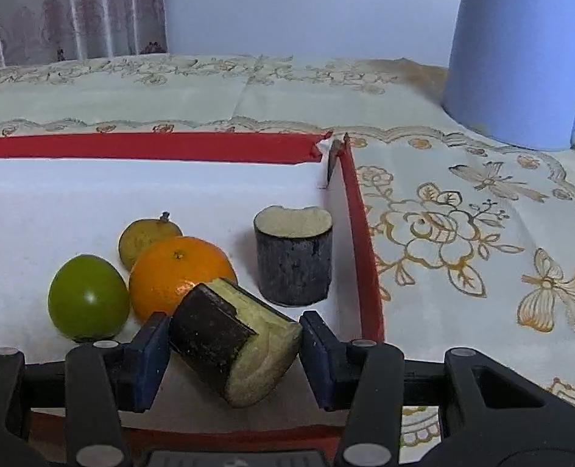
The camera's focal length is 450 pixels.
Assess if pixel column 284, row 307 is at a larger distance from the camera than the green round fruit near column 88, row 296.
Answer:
Yes.
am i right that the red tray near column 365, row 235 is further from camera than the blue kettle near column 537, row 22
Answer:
No.
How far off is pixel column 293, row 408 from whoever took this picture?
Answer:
15.6 cm.
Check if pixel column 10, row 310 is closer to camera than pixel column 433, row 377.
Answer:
No.
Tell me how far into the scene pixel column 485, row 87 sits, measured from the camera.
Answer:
36.8 cm.
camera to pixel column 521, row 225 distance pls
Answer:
26.0 cm.
